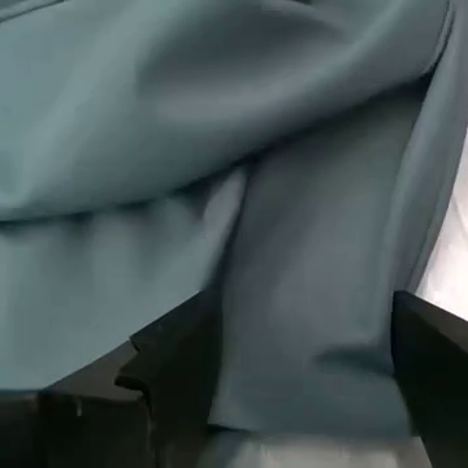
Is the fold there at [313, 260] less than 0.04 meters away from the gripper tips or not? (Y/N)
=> Y.
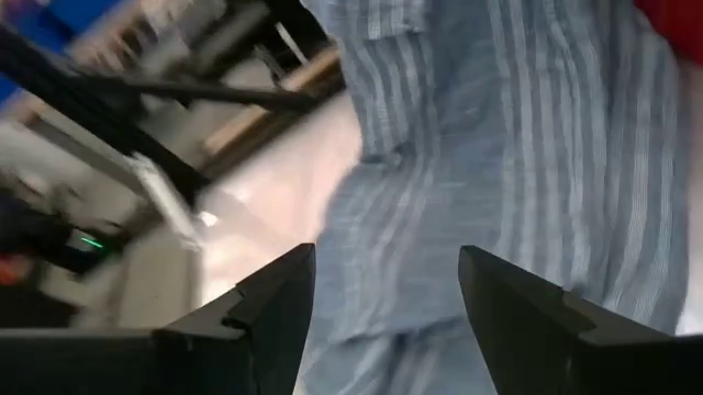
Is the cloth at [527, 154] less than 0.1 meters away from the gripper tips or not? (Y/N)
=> N.
